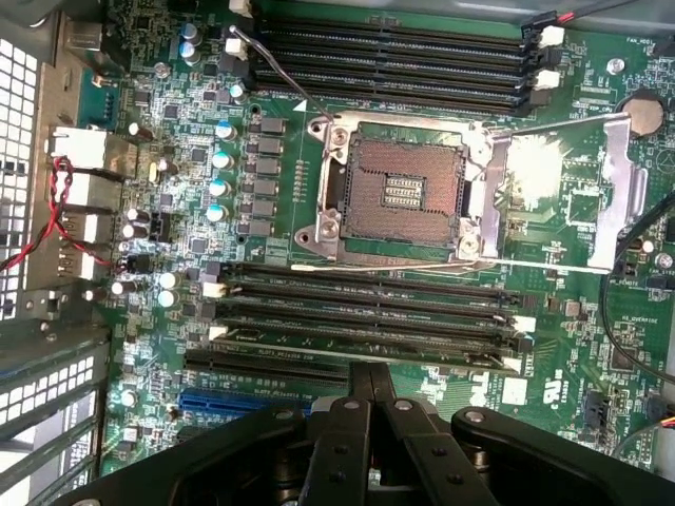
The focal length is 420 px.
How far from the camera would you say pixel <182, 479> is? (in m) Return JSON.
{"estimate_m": 0.076}
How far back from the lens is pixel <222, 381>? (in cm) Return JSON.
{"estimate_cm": 21.4}
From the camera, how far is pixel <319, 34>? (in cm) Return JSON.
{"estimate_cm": 20.8}
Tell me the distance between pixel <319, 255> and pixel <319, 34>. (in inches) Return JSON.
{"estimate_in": 4.4}
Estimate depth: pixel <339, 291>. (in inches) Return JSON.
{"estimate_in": 8.3}
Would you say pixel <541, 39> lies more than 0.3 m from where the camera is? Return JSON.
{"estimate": false}
